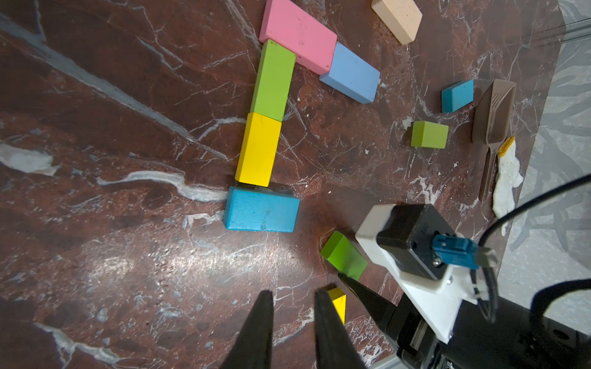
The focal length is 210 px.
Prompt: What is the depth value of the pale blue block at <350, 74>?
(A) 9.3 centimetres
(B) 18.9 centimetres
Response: (B)

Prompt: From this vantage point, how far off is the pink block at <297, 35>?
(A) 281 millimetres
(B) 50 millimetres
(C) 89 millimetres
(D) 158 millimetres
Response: (D)

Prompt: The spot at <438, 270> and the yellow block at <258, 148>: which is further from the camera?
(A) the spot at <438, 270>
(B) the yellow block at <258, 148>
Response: (B)

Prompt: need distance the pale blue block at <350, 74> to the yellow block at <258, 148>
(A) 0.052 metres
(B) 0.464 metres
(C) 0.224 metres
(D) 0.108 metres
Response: (D)

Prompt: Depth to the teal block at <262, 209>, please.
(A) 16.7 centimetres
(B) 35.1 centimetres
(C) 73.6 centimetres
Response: (A)

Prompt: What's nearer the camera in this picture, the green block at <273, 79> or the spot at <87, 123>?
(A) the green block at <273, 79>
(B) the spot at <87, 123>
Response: (B)

